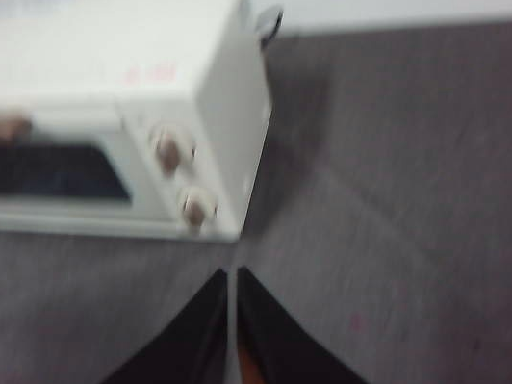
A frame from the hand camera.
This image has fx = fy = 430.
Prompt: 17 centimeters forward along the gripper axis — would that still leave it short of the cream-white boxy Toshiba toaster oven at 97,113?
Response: yes

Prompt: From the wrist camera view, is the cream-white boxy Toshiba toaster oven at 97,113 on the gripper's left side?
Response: yes

